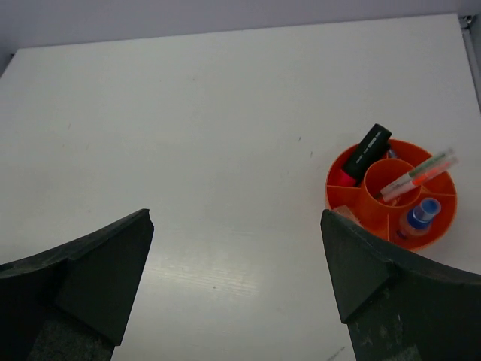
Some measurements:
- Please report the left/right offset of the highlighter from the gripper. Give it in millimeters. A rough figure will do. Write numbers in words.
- right by one hundred sixty-one millimetres
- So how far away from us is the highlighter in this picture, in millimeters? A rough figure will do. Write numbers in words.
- three hundred sixty-four millimetres
